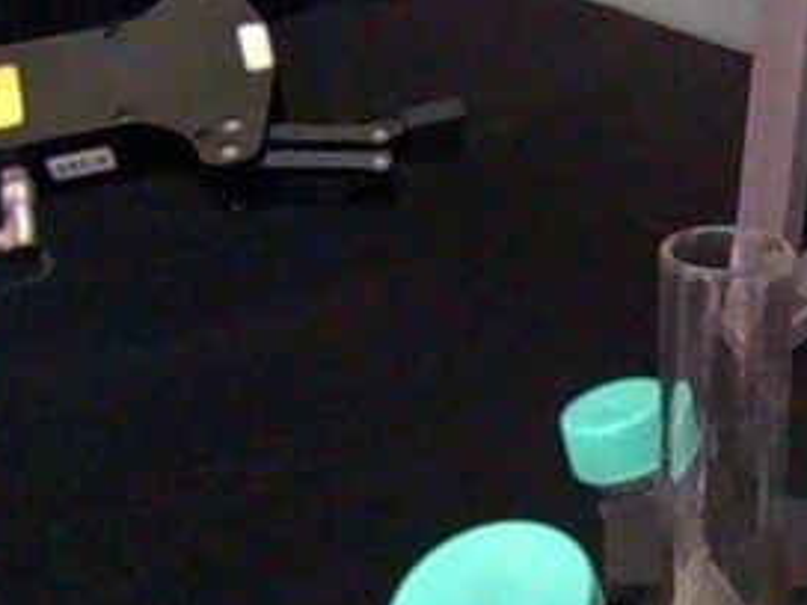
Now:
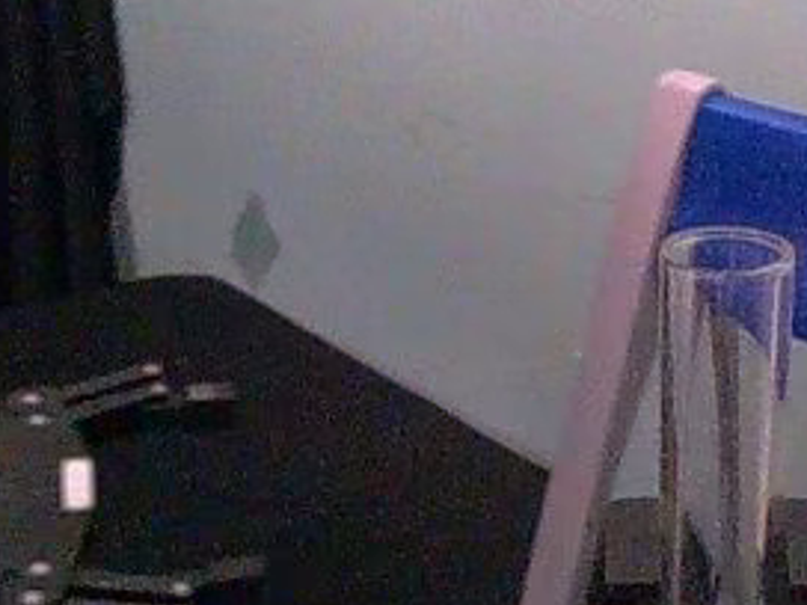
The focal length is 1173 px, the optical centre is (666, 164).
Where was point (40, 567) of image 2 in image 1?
[232, 124]
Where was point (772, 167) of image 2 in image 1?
out of view
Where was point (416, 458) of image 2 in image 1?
[616, 59]
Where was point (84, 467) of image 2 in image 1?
[260, 31]
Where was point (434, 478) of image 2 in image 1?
[637, 75]
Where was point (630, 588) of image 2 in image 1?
on the gripper
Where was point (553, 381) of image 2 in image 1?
out of view
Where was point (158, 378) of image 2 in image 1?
out of view
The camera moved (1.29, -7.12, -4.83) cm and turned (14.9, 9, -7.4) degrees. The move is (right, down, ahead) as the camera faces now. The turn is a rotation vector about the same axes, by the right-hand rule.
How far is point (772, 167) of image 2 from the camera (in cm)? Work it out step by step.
Match in image 1: out of view, so can't triangulate
Depth by eye: about 38.5 cm
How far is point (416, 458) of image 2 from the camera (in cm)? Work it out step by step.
Match in image 1: (616, 59)
Lens distortion: small
Corrected for the turn = (616, 59) rotated by (-14.9, -9, 7.4) degrees = (421, 349)
Parallax in y = 349 - 458 = -109 px
Pixels from centre = 349 - 164 = 185 px
Depth = (focal length * move down - pixels from centre * move ahead) / parallax = (1173 * (-7.12) - 185 * (-4.83)) / (-109) = (-8351.76 - (-893.55)) / (-109) = -7458.21 / (-109) = 68.4 cm
